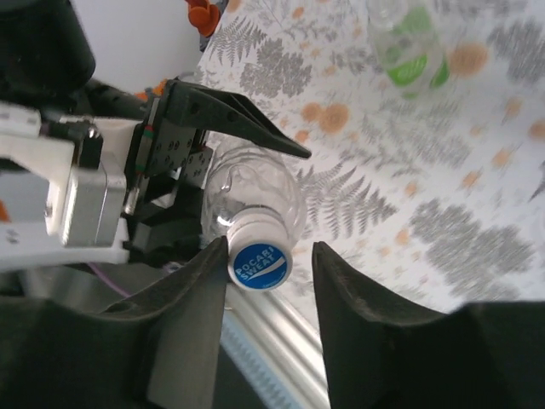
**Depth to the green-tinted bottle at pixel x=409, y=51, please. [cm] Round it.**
32

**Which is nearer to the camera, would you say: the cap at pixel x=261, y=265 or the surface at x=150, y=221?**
cap at pixel x=261, y=265

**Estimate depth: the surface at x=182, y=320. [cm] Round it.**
8

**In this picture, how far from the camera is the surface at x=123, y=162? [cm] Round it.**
20

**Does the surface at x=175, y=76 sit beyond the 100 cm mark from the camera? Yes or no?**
no

